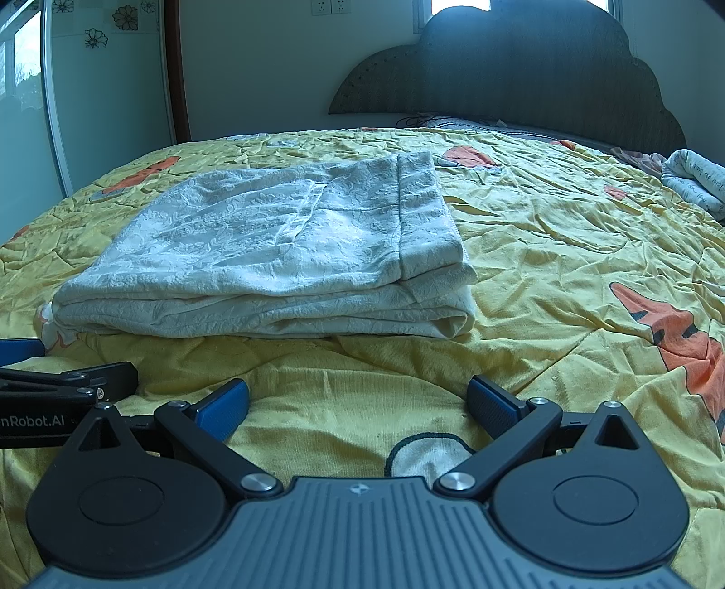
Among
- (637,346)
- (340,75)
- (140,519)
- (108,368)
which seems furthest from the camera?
(340,75)

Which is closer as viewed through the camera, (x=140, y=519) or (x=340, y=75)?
(x=140, y=519)

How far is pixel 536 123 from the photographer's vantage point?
1.28 meters

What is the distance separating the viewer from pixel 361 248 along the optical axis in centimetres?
21.8

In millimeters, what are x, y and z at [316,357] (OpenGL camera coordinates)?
(-22, -26, -169)

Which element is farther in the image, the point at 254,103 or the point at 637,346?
the point at 254,103

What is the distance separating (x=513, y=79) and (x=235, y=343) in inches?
64.17

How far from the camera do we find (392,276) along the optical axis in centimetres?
17.8

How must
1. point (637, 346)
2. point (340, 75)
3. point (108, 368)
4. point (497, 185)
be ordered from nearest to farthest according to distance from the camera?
point (108, 368)
point (637, 346)
point (497, 185)
point (340, 75)

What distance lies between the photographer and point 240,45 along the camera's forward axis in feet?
3.87

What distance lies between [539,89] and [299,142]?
4.253 feet

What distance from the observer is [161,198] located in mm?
290

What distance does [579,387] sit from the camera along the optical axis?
0.14 metres

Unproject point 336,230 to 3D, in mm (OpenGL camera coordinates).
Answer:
(-17, 52, -229)

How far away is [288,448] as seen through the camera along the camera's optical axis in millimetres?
125

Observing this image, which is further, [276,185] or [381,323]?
[276,185]

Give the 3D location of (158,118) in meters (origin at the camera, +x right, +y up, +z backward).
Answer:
(-0.942, 0.870, -1.201)

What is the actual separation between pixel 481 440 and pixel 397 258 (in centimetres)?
10.1

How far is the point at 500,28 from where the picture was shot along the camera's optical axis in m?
1.04

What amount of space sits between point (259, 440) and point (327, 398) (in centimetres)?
3.7

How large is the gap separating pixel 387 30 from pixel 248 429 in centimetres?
161.6

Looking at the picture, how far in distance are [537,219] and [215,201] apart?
323 millimetres

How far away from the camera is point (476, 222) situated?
29.1 centimetres
